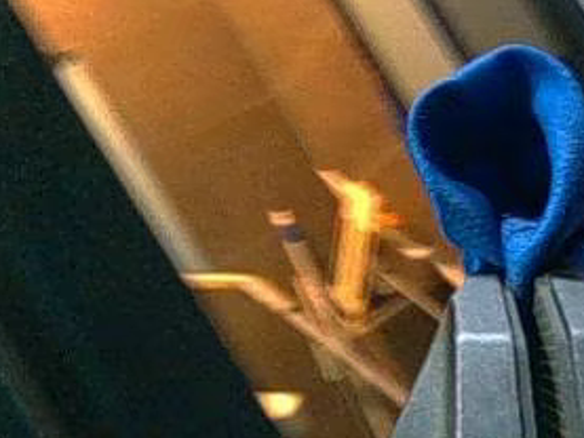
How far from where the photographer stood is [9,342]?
0.61 metres

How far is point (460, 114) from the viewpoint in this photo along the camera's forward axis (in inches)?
4.49

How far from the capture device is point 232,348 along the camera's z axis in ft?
2.14

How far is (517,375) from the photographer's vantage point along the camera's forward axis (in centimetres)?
7.7

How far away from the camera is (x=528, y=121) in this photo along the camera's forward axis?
4.34 inches

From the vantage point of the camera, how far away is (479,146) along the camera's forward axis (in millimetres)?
115

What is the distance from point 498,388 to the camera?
0.07 m

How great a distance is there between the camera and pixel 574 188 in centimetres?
10.0

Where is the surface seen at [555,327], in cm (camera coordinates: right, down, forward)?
(2.6, 1.1, 8.3)

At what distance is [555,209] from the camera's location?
100 mm
